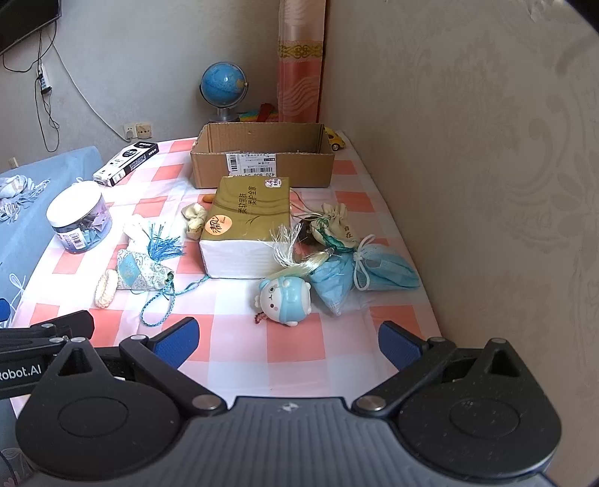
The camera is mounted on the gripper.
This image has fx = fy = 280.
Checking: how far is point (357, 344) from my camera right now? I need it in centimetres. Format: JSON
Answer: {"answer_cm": 26.4}
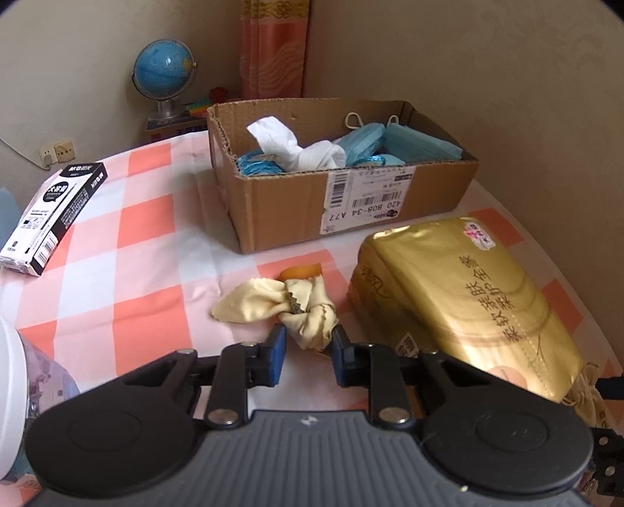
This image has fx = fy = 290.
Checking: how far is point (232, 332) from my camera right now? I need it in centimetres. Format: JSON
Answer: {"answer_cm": 17.0}
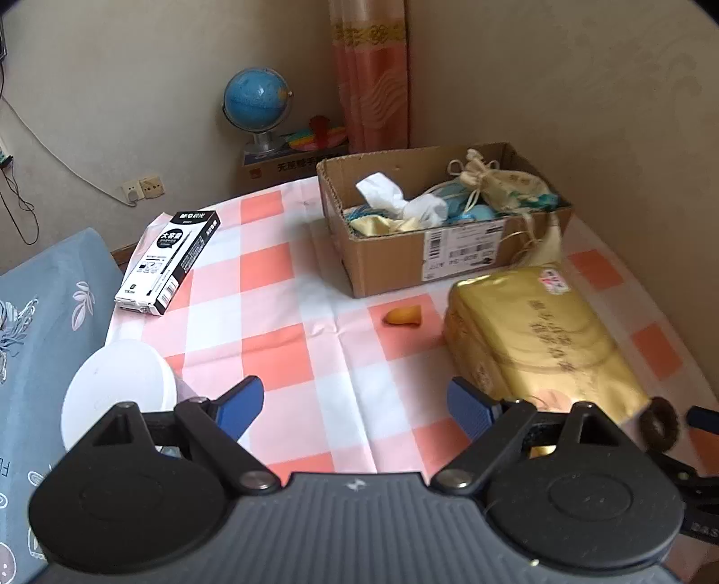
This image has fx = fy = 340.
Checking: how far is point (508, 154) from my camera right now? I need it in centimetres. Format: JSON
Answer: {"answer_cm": 34.1}
